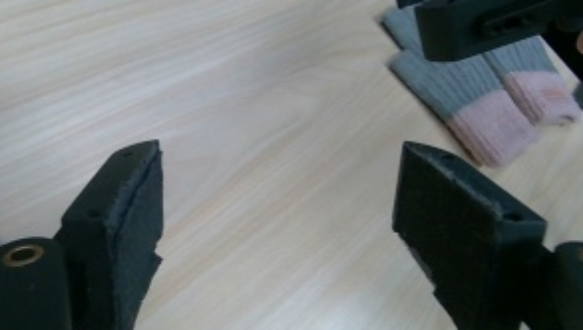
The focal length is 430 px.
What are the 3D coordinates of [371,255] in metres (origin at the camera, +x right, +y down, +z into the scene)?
(0.049, 0.057, 0.283)

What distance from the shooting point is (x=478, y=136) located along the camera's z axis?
0.35 meters

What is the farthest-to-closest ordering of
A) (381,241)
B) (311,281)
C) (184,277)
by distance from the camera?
1. (381,241)
2. (311,281)
3. (184,277)

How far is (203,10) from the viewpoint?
0.966 feet

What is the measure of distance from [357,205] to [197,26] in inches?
6.35

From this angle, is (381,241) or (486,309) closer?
(486,309)

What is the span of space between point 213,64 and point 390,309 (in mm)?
191

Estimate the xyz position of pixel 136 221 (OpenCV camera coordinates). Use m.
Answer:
(-0.029, 0.011, 0.080)

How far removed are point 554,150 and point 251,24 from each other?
11.76 inches

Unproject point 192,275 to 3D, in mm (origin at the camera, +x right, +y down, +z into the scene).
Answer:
(-53, 58, 226)

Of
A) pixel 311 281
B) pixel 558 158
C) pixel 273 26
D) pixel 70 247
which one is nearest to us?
pixel 70 247

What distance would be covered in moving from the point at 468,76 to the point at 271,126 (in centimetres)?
19.5

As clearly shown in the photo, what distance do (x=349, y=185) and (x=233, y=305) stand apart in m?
0.11

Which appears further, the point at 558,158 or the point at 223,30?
the point at 558,158

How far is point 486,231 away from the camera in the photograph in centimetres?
7.6

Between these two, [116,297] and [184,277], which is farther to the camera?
[184,277]

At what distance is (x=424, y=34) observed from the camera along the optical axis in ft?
0.54

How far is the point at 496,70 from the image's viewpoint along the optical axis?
41.1 cm

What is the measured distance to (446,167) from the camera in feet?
0.29

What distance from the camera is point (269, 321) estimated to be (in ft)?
0.78

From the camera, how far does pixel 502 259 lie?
0.244 ft

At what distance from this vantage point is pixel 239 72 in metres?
0.29

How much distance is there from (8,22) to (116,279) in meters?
0.23
